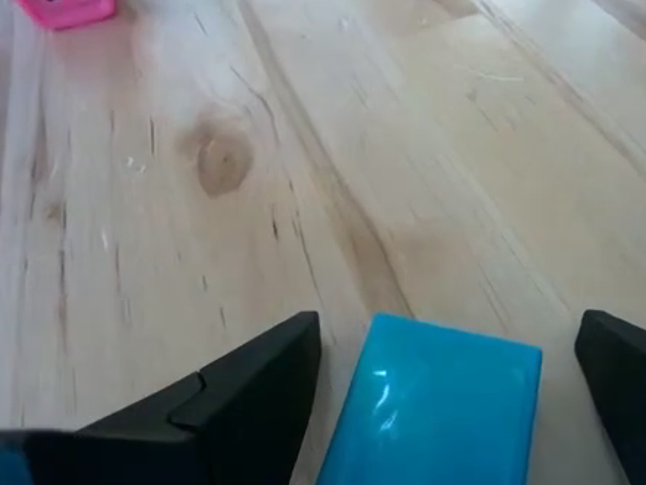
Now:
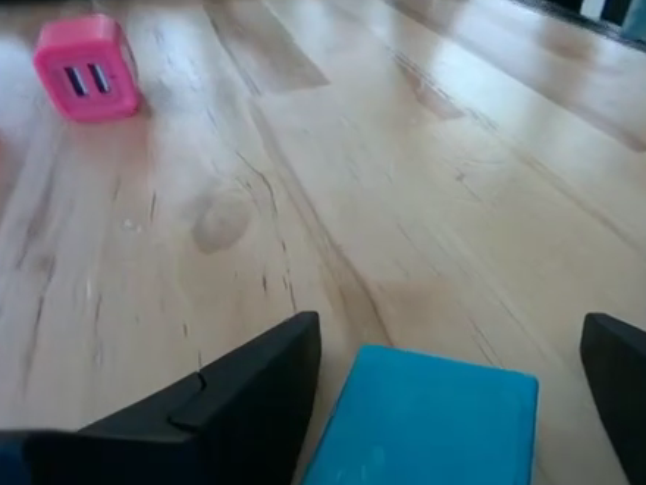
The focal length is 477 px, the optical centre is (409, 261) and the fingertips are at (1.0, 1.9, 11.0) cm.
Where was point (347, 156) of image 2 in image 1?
[350, 70]
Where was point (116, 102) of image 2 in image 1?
[91, 3]
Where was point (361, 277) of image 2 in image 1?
[371, 220]
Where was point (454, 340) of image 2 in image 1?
[463, 290]
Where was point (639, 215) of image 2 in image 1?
out of view
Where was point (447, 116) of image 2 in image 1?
[459, 14]
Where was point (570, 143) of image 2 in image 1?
[593, 47]
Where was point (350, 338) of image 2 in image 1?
[362, 291]
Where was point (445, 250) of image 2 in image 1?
[457, 189]
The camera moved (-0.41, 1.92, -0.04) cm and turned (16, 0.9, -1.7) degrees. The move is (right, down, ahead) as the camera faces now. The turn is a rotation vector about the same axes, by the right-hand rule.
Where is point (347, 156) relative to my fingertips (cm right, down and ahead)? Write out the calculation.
Match in image 1: (350, 70)
Lens distortion: small
With the camera's turn undone = (350, 70) rotated by (-16, -0.9, 1.7) degrees = (350, 211)
Disparity in y = 211 − 156 = 55 px
Pixels from centre = 211 − 261 = -50 px
Depth = (focal length × move down − pixels from centre × move ahead) ÷ disparity = (477 × 1.92 − (-50) × (-0.04)) ÷ 55 = (915.84 − 2) ÷ 55 = 913.84 ÷ 55 = 16.6 cm
Right of the camera = (x − centre x) × depth ÷ focal length = (347 − 409) × 16.6 ÷ 477 = -2.2 cm
Down from the camera = (y − centre y) × depth ÷ focal length = (156 − 261) × 16.6 ÷ 477 = -3.7 cm
Offset = (right, down, depth) − fingertips = (-2.2, -3.7, 16.6) − (1.0, 1.9, 11.0) = (-3.2, -5.6, 5.6) cm
If I closed now, would that point be between the fingertips? no
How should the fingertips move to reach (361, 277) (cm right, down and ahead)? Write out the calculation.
Match in image 1: (371, 220)
Lens distortion: small
With the camera's turn undone = (371, 220) rotated by (-16, -0.9, 1.7) degrees = (362, 353)
Disparity in y = 353 − 277 = 76 px
Pixels from centre = 353 − 261 = 92 px
Depth = (focal length × move down − pixels from centre × move ahead) ÷ disparity = (477 × 1.92 − 92 × (-0.04)) ÷ 76 = (915.84 − (-3.68)) ÷ 76 = 919.52 ÷ 76 = 12.1 cm
Right of the camera = (x − centre x) × depth ÷ focal length = (361 − 409) × 12.1 ÷ 477 = -1.2 cm
Down from the camera = (y − centre y) × depth ÷ focal length = (277 − 261) × 12.1 ÷ 477 = 0.4 cm
Offset = (right, down, depth) − fingertips = (-1.2, 0.4, 12.1) − (1.0, 1.9, 11.0) = (-2.2, -1.5, 1.1) cm
If I closed now, would that point be between the fingertips? no
